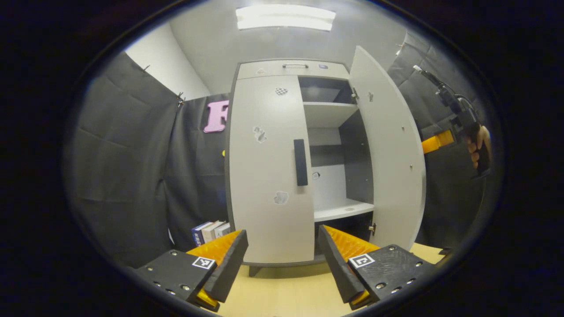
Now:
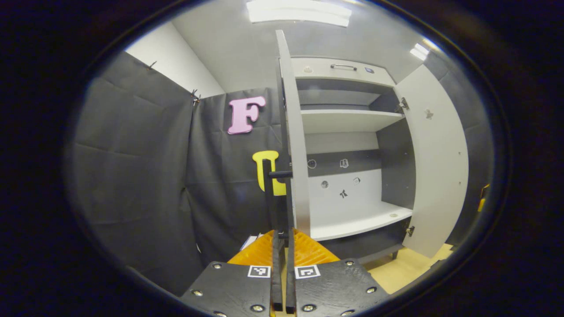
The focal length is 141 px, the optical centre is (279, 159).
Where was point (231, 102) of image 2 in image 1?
[209, 104]
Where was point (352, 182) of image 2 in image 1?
[312, 176]
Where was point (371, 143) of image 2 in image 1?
[334, 139]
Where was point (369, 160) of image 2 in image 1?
[330, 155]
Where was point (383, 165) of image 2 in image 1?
[346, 161]
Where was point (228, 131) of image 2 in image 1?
[204, 130]
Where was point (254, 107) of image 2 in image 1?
[227, 109]
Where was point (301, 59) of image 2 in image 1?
[258, 63]
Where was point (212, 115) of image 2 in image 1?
[192, 115]
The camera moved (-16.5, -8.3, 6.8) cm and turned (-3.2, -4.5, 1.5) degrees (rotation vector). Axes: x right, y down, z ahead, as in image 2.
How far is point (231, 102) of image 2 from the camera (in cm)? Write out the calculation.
In image 1: (209, 104)
Lens distortion: too large to triangulate
Depth ≈ 97.2 cm
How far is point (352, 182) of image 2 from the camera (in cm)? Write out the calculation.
In image 1: (312, 176)
Lens distortion: too large to triangulate
Depth ≈ 68.5 cm
